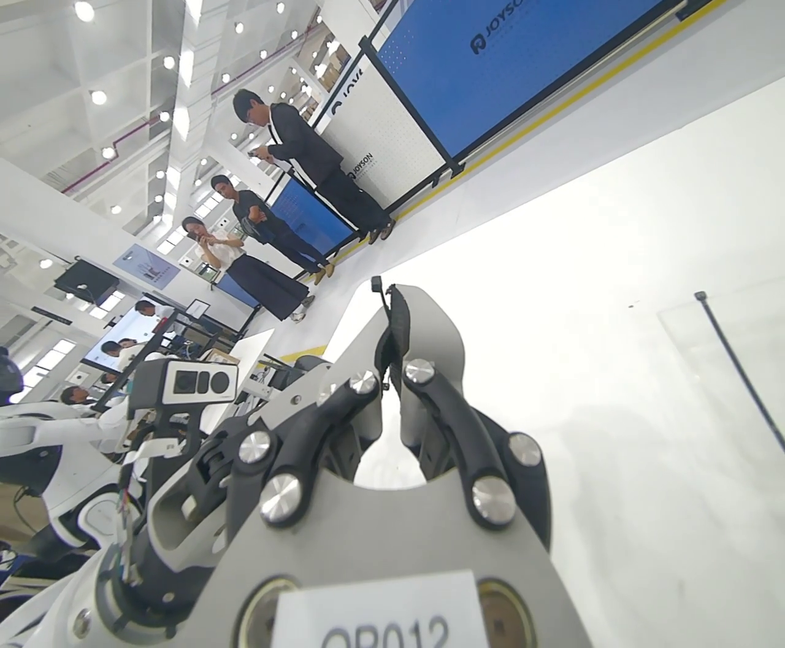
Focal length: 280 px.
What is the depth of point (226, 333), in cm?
406.4
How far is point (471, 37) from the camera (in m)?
1.693
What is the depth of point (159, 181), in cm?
466.8
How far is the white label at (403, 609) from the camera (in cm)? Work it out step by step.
Real size ~ 3.4 cm
Endpoints: (277, 609), (480, 609)
Size in pixels = 480 - 277 = 203 px
Distance from the camera = focal length * real size / size in pixels = 280 * 3.4 / 203 = 4.7 cm
